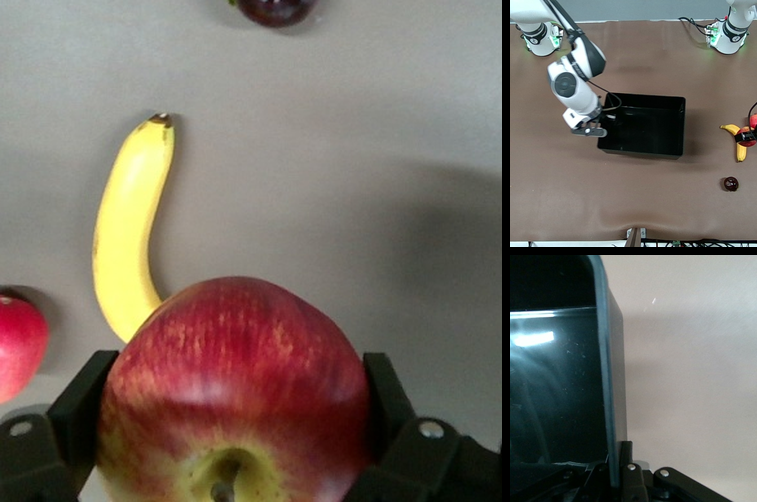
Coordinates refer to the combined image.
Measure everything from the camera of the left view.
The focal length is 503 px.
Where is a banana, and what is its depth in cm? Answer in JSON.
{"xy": [130, 223], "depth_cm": 34.7}
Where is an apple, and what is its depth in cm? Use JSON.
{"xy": [236, 391], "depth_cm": 11.3}
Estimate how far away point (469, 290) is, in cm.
40.6
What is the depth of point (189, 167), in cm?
37.5
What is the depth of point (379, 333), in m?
0.413
